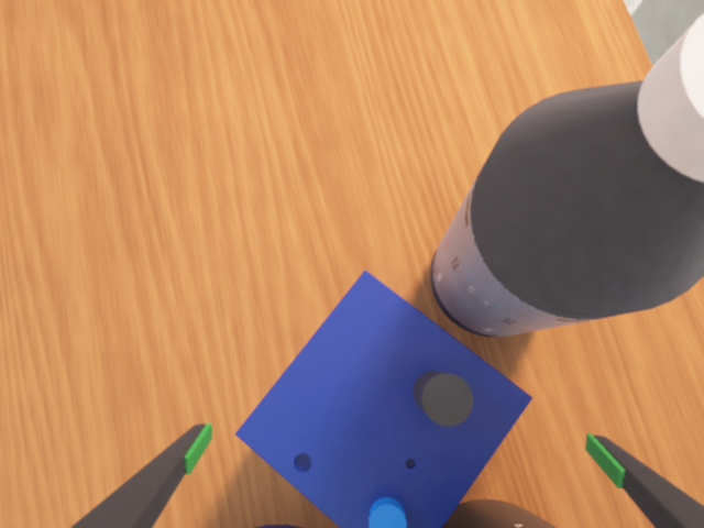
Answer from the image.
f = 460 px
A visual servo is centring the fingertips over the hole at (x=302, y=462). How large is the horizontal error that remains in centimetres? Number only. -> 4.1
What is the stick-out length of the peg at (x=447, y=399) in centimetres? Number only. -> 3.7
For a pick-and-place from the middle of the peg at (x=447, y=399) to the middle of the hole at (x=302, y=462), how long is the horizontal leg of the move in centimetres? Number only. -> 6.1
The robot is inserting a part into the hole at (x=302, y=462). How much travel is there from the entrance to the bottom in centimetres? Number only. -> 0.4
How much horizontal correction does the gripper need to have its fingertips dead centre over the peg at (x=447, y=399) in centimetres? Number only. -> 2.0
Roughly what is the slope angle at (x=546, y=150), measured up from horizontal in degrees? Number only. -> 61
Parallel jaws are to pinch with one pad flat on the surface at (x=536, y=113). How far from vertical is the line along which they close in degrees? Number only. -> 61
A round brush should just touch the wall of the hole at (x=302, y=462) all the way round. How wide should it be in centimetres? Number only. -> 0.7
